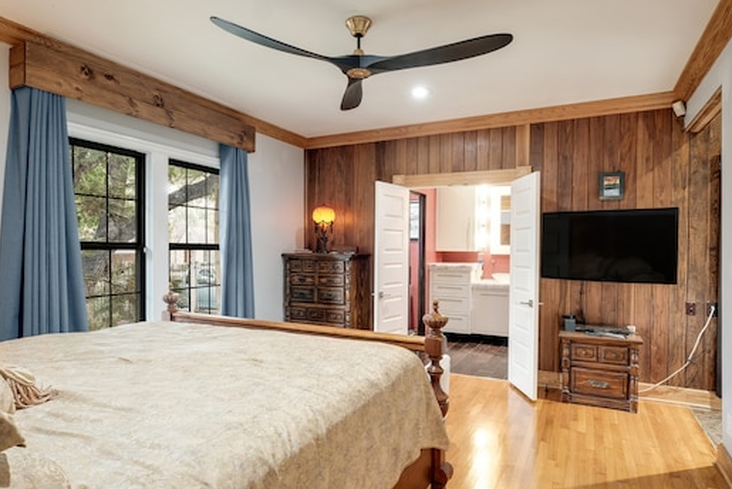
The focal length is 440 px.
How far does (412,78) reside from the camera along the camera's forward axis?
3541 millimetres

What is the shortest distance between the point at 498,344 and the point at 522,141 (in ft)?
10.2

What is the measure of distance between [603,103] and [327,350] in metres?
3.54

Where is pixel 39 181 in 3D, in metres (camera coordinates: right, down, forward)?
(-2.07, -0.40, 2.77)

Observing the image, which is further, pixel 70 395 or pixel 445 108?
pixel 445 108

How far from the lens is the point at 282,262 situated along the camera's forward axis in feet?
16.8

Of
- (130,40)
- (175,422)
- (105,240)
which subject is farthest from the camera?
(105,240)

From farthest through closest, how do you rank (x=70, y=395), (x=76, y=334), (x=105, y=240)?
(x=105, y=240)
(x=76, y=334)
(x=70, y=395)

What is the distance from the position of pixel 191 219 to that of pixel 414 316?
12.4 feet

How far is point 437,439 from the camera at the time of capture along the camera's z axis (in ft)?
7.13

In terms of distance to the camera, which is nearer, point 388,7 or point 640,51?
point 388,7

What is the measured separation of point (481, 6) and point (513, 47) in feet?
1.99

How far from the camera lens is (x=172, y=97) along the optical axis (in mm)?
3712

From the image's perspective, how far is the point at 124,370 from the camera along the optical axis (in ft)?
5.65

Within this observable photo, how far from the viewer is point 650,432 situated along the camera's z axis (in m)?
3.20

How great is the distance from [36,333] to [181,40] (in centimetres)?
209

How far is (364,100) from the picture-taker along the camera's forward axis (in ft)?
13.4

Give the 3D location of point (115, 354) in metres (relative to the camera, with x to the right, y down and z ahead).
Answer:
(-1.14, 0.50, 1.98)

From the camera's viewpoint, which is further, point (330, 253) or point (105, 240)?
point (330, 253)

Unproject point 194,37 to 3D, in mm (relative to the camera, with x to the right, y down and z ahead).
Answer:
(-1124, -1351, 2875)

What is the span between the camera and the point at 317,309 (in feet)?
16.1

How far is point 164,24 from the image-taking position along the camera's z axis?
2719 mm

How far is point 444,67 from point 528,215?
61.2 inches
